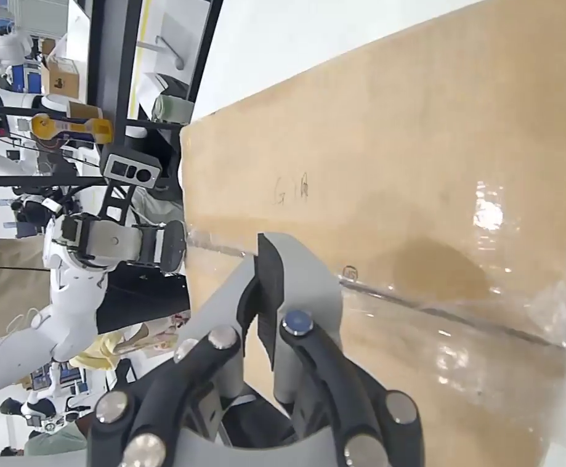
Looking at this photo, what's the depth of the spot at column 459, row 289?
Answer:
It's roughly 12.6cm from the lens.
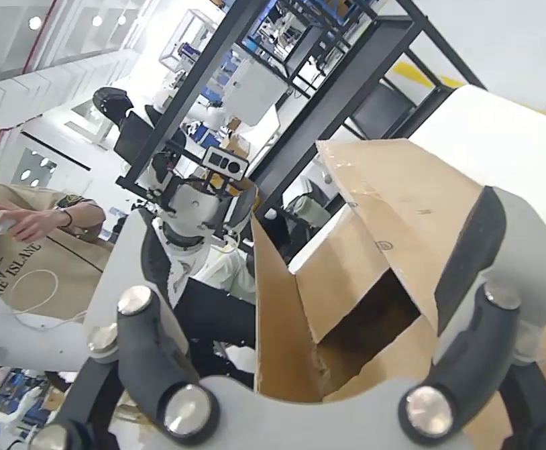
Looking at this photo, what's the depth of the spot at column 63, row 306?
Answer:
It's roughly 95.7cm from the lens.
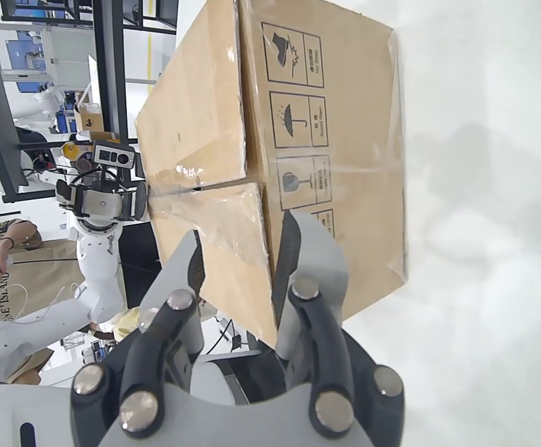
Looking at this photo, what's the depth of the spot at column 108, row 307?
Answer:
It's roughly 62.8cm from the lens.
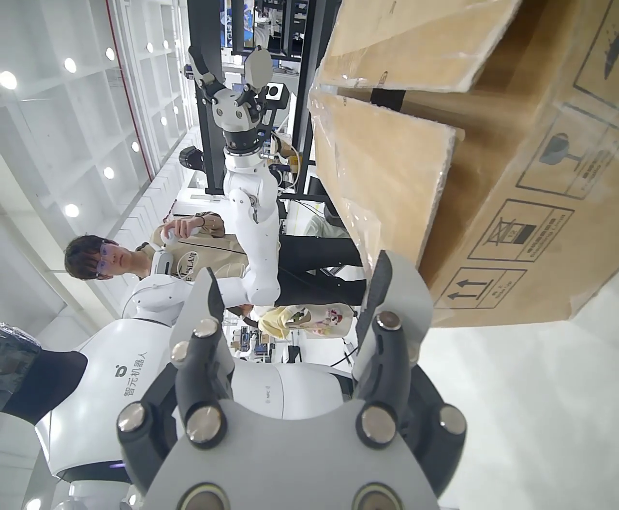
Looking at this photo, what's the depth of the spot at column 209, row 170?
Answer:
It's roughly 81.0cm from the lens.
